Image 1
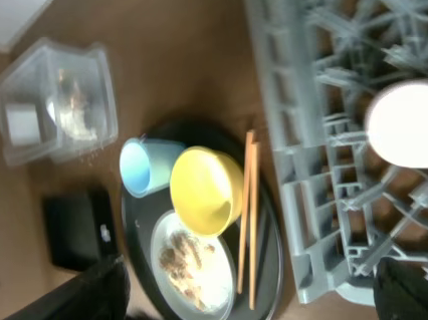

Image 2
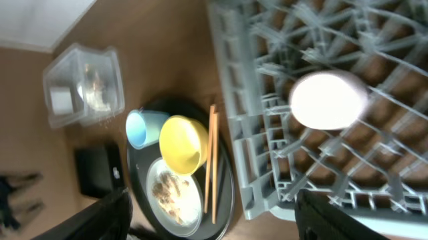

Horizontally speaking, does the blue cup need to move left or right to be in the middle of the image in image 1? Right.
